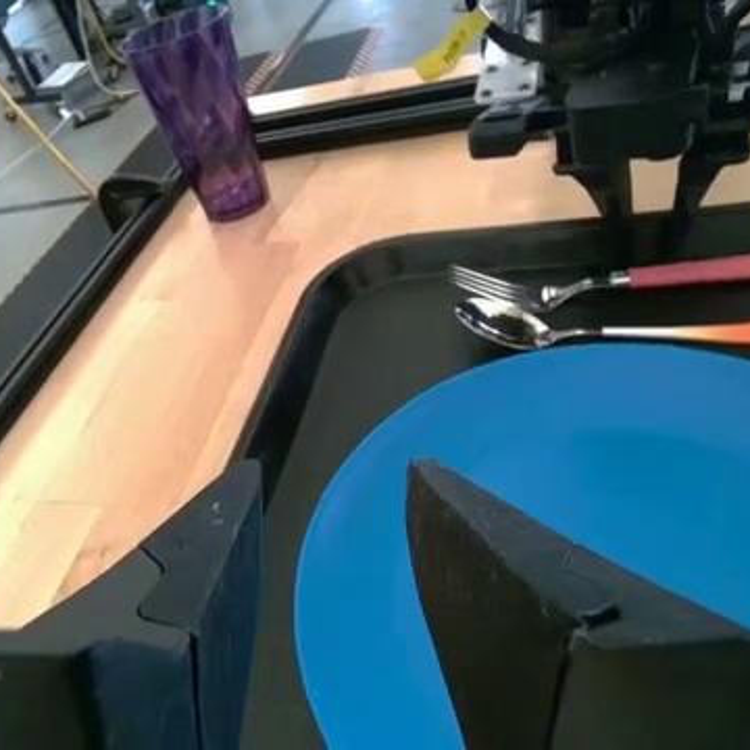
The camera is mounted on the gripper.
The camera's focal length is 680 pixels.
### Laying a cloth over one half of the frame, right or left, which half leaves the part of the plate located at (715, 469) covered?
right

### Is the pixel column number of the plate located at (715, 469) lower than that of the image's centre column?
no

